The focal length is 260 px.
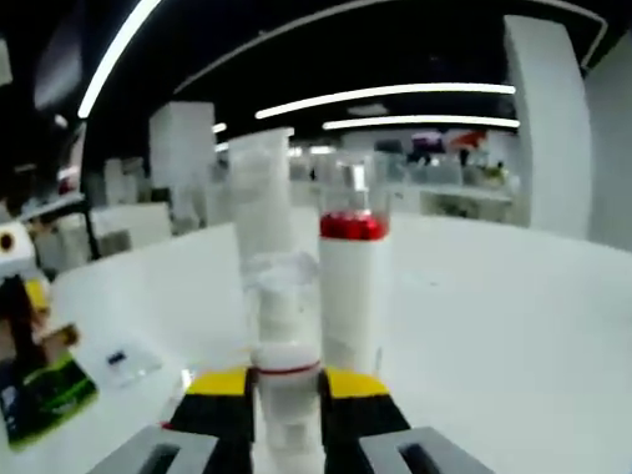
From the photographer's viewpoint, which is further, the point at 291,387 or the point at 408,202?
the point at 408,202

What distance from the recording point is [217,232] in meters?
0.735

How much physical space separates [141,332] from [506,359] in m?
0.382

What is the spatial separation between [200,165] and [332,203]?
15.306ft

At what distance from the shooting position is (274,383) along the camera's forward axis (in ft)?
0.322

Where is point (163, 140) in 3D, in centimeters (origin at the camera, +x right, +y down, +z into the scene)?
(-253.6, -170.5, 378.5)

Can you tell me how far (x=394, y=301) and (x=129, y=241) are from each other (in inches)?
79.44

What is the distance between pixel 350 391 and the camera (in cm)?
8.4

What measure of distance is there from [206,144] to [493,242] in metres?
4.656

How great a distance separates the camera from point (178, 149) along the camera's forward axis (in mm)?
3850

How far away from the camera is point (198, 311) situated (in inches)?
11.62

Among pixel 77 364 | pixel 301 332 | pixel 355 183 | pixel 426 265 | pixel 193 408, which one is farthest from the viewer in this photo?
pixel 426 265

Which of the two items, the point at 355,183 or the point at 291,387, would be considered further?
the point at 355,183

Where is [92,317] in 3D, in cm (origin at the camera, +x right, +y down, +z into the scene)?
(-30.9, 10.8, 26.0)

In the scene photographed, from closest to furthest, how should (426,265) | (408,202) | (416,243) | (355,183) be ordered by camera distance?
1. (355,183)
2. (426,265)
3. (416,243)
4. (408,202)

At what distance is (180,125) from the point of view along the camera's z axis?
12.420 feet

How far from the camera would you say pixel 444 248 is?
1.631 feet

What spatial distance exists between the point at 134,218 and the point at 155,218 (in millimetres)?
185

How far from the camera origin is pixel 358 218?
13.8 cm

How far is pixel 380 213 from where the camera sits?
0.464ft

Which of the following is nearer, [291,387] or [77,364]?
[291,387]

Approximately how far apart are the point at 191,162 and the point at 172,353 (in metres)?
4.524

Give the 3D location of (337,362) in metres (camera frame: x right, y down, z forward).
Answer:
(0.015, 0.082, 0.161)
